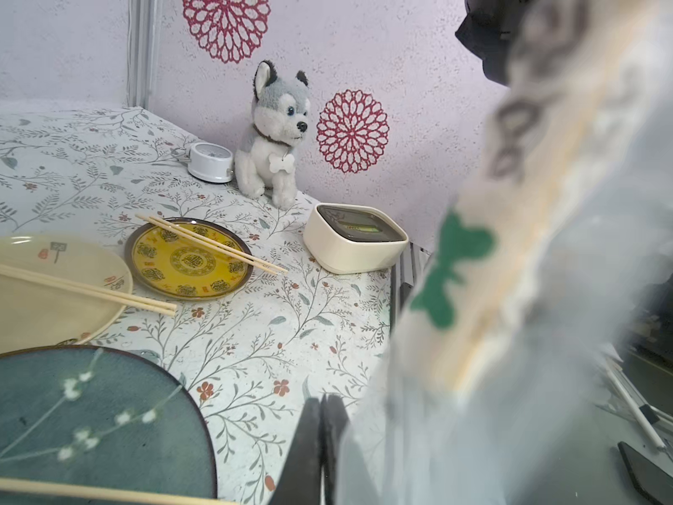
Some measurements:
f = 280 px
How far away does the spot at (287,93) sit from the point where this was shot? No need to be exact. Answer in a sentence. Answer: The distance from the camera to the spot at (287,93) comes out to 0.48 m.
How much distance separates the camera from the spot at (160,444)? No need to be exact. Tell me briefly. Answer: The depth of the spot at (160,444) is 0.20 m.
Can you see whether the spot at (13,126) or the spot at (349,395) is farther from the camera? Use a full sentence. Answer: Comparing how far the spot at (13,126) and the spot at (349,395) are from the camera, the farther is the spot at (13,126).
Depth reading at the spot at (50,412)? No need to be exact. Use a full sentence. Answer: Seen from the camera, the spot at (50,412) lies at a depth of 0.19 m.
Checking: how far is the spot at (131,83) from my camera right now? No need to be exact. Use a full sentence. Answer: From the viewpoint of this photo, the spot at (131,83) is 0.67 m away.
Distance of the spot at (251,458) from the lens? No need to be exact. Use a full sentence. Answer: Seen from the camera, the spot at (251,458) lies at a depth of 0.23 m.
